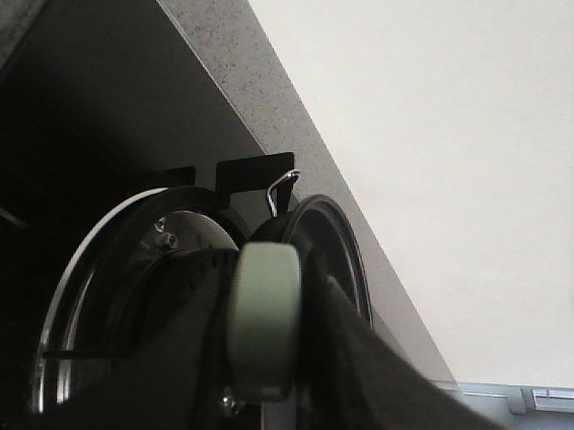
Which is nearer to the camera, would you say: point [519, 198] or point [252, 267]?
point [252, 267]
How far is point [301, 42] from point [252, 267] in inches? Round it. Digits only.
14
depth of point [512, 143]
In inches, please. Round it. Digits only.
19
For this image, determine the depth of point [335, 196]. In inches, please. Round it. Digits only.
22
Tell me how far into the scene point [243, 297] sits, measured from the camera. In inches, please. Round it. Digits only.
4
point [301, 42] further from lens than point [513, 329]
no
